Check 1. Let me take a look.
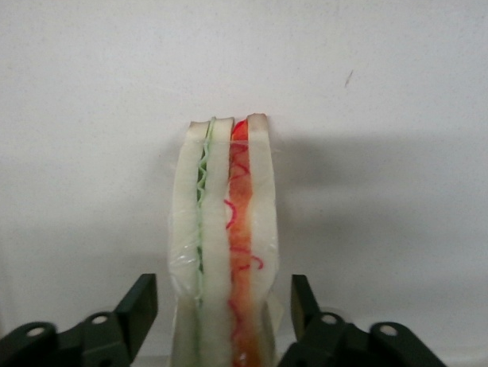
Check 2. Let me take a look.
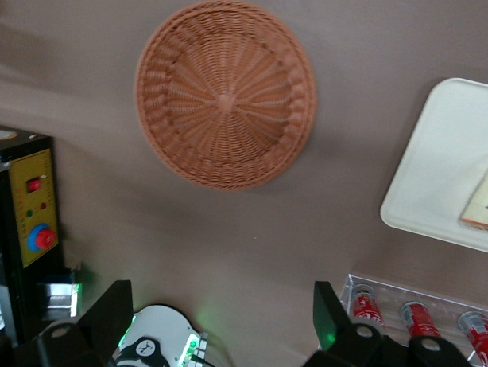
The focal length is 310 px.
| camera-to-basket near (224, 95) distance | 52.9 cm |
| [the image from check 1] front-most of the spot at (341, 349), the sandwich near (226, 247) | the spot at (341, 349) |
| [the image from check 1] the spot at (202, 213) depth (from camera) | 12.6 cm |
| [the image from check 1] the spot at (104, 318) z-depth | 11.3 cm |
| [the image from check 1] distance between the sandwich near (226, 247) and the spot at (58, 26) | 15.4 cm |
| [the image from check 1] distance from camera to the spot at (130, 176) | 19.1 cm |
